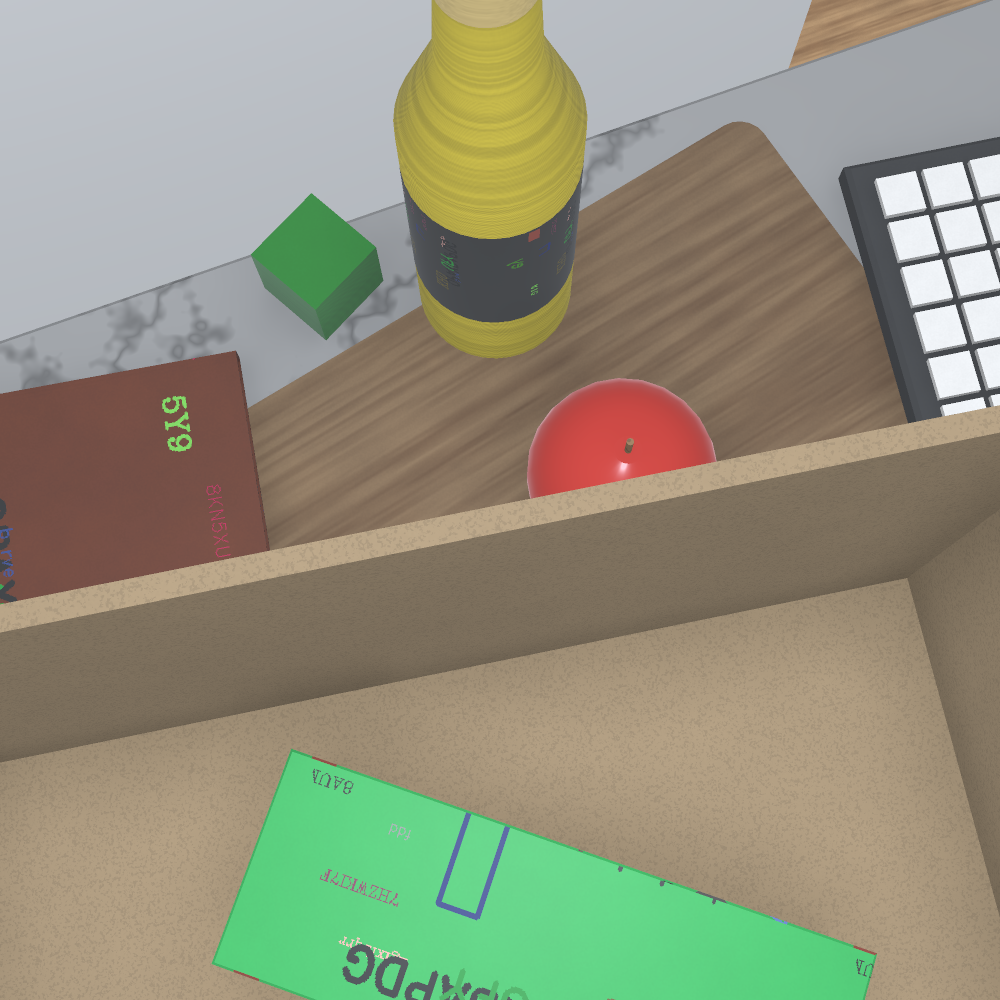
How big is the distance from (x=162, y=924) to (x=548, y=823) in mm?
143

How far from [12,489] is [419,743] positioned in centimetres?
18.2

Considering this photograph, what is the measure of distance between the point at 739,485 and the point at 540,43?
143mm

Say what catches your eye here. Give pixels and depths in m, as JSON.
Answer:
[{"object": "cube", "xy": [318, 266], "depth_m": 0.567}]

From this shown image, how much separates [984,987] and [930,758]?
0.265 ft

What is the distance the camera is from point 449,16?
38.9 centimetres

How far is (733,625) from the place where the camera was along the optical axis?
56.3cm

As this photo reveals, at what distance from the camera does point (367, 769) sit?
0.55 metres

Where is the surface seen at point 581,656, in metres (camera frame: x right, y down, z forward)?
(0.030, 0.058, 0.561)

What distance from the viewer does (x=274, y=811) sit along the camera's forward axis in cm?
47.6

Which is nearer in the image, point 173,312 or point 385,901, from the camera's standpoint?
point 385,901

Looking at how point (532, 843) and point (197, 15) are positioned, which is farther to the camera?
point (197, 15)

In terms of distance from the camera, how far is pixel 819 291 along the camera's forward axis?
0.60 m

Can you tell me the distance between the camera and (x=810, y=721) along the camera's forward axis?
554 mm

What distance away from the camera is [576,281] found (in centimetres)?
60.0

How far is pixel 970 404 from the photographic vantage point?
569mm

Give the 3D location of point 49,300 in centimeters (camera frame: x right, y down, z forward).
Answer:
(-35.0, -15.5, 117.2)

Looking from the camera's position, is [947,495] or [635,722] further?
[635,722]
